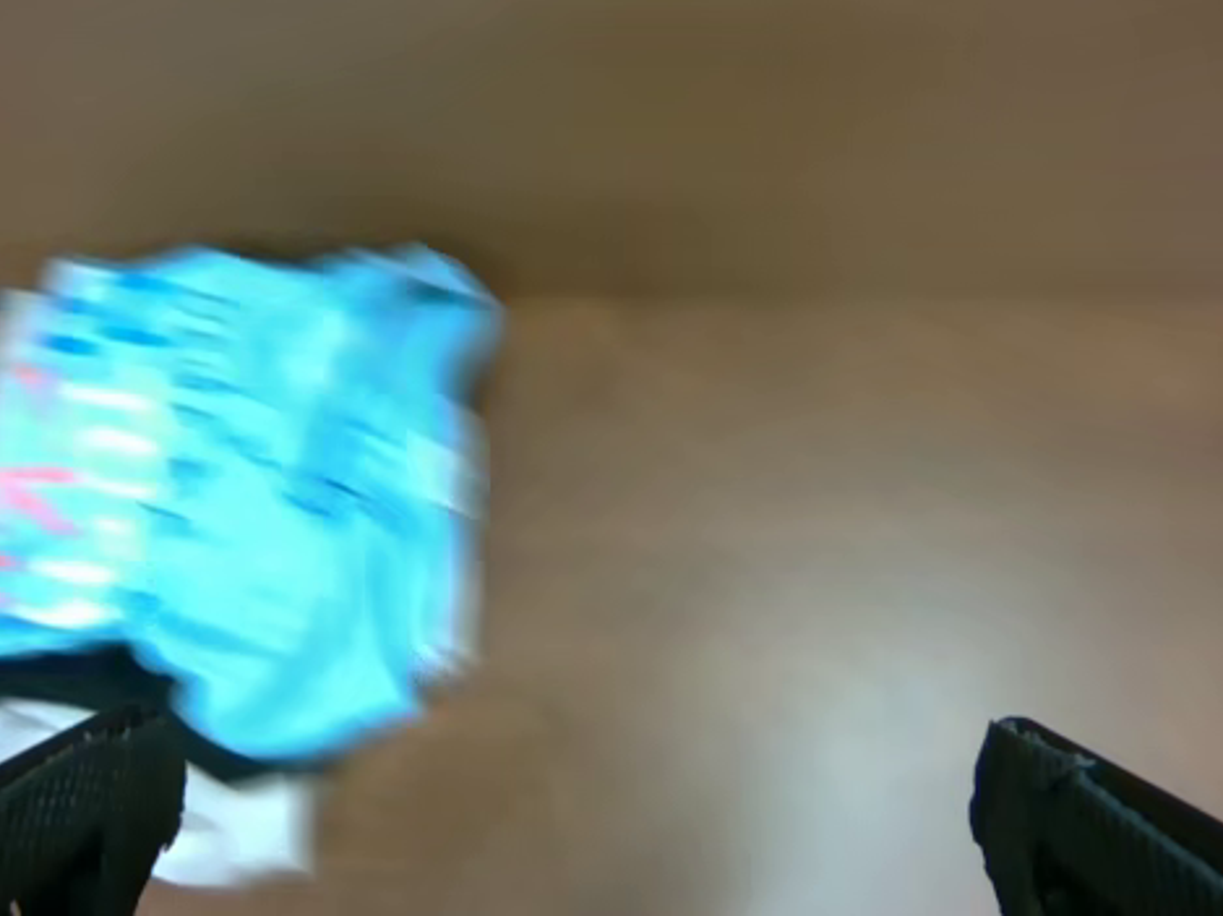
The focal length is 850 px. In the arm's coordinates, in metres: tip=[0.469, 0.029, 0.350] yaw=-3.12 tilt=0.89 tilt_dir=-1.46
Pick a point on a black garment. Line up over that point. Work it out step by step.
Black garment: at (95, 679)
Where the gripper would land: (646, 814)
Offset right in the picture ≈ -0.244 m
Offset up in the picture ≈ 0.051 m
Picture right, in the arm's axes = (cos(yaw), sin(yaw)) = (cos(-3.12), sin(-3.12)) = (-1.000, -0.022)
Picture up, in the arm's axes = (-sin(yaw), cos(yaw)) = (0.022, -1.000)
Move = offset right × picture right + offset up × picture up = -0.244 × (-1.000, -0.022) + 0.051 × (0.022, -1.000) = (0.245, -0.046) m
Goal = tip + move = (0.469, 0.029) + (0.245, -0.046) = (0.714, -0.017) m
Distance to move = √(0.245² + (-0.046)²) = 0.249 m
Already lined up (within 0.02 m)? 0.249 ≥ 0.02, so no
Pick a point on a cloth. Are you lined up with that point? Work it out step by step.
Cloth: at (212, 510)
Where the gripper would land: (646, 814)
Offset right in the picture ≈ -0.181 m
Offset up in the picture ≈ 0.116 m
Picture right, in the arm's axes = (cos(yaw), sin(yaw)) = (cos(-3.12), sin(-3.12)) = (-1.000, -0.022)
Picture up, in the arm's axes = (-sin(yaw), cos(yaw)) = (0.022, -1.000)
Move = offset right × picture right + offset up × picture up = -0.181 × (-1.000, -0.022) + 0.116 × (0.022, -1.000) = (0.184, -0.112) m
Goal = tip + move = (0.469, 0.029) + (0.184, -0.112) = (0.653, -0.083) m
Distance to move = √(0.184² + (-0.112)²) = 0.215 m
Lined up (within 0.02 m)? 0.215 ≥ 0.02, so no
